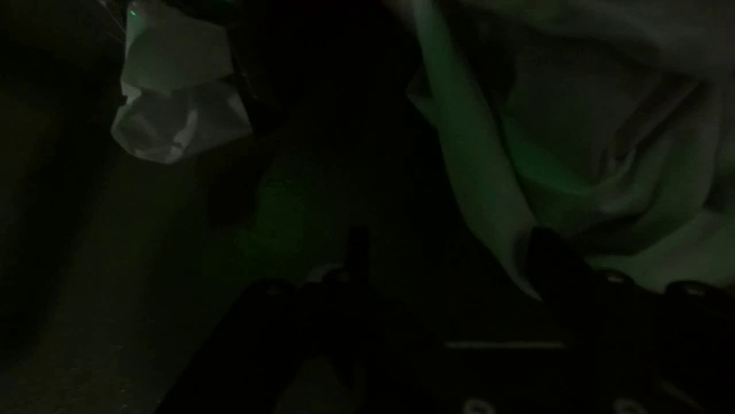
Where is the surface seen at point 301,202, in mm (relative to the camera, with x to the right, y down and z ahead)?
(-51, -5, 315)

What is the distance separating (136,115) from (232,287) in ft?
0.420

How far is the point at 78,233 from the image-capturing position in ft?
1.036

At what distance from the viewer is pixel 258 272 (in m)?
0.300

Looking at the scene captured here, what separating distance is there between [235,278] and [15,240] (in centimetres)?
17.3

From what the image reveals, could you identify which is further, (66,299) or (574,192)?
(66,299)

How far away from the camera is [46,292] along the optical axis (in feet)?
0.996

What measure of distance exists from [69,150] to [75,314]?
0.131 m

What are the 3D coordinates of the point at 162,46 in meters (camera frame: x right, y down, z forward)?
(-0.124, -0.097, 0.253)

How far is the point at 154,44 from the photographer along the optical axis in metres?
0.252

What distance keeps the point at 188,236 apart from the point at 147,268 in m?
0.035

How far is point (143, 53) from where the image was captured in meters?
0.252

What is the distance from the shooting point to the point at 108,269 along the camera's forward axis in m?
0.306

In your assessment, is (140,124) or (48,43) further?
(48,43)

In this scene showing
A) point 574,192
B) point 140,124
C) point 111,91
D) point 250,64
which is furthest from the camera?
point 111,91

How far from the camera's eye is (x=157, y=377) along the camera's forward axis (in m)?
0.282

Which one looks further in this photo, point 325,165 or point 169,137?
point 325,165

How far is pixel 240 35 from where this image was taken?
0.263m

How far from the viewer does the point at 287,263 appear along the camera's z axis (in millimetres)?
301

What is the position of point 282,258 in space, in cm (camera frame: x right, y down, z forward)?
(-6.3, 3.6, 30.3)

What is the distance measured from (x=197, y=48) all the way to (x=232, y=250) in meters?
0.137

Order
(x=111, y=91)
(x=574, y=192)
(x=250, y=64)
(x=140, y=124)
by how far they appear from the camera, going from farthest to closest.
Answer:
(x=111, y=91) → (x=250, y=64) → (x=140, y=124) → (x=574, y=192)

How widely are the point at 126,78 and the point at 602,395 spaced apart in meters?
0.282
